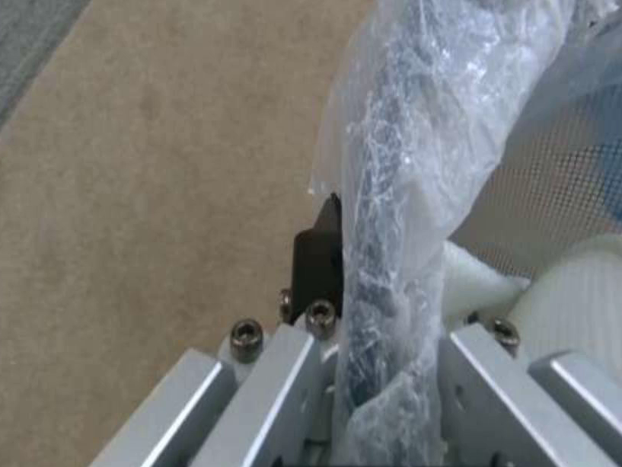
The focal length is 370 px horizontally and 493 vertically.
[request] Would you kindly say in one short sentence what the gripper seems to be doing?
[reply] It seems to be picking up or holding something made of, or wrapped in, clear crinkled plastic.
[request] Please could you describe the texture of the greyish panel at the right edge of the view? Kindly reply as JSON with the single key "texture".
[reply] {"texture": "fine mesh"}
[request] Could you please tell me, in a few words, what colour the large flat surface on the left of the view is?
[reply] Brown or tan
[request] Which is farther away in this picture, the floor near (122, 201) or the spot at (256, 48)? Return JSON.
[reply] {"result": "spot at (256, 48)"}
[request] Determine whether the grey carpet near (0, 49) is positioned at a distance of less than 300 millimetres from the camera. Return JSON.
[reply] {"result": false}
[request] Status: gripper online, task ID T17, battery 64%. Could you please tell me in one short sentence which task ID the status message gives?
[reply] The task ID is T17.
